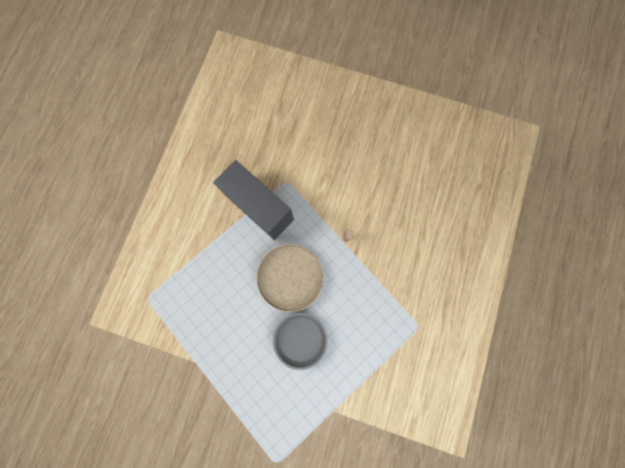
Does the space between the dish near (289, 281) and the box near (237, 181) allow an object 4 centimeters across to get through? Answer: No
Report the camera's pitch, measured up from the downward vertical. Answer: 9°
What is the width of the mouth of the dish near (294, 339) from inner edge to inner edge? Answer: 10 centimeters
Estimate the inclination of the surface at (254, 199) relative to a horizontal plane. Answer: 0°
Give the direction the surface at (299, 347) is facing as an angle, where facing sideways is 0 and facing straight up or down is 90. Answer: 90°
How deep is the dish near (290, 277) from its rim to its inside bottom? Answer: 2 centimeters
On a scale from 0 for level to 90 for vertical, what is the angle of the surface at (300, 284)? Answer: 0°
